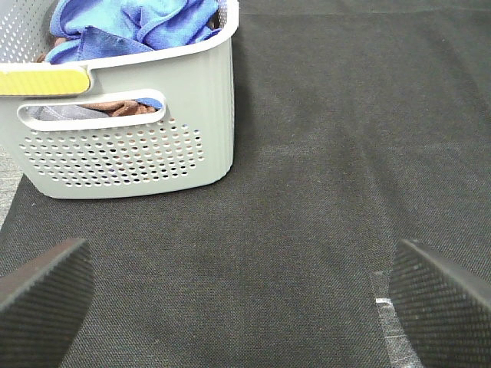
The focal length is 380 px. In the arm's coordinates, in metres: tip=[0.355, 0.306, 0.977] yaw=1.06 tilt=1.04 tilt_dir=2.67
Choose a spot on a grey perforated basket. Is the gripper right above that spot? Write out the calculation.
Grey perforated basket: pixel (131, 152)
Going straight down, the gripper lands: below the picture
Offset right in the picture ≈ -0.115 m
Offset up in the picture ≈ 0.193 m
Picture right, in the arm's axes = (cos(yaw), sin(yaw)) = (cos(1.06), sin(1.06)) = (0.489, 0.872)
Picture up, in the arm's axes = (-sin(yaw), cos(yaw)) = (-0.872, 0.489)
Move = offset right * picture right + offset up * picture up = -0.115 * (0.489, 0.872) + 0.193 * (-0.872, 0.489) = (-0.225, -0.006) m
New position = tip + move = (0.355, 0.306) + (-0.225, -0.006) = (0.130, 0.300) m
Distance to move = sqrt((-0.225)^2 + (-0.006)^2) = 0.225 m
Lined up (within 0.02 m)? 0.225 >= 0.02, so no
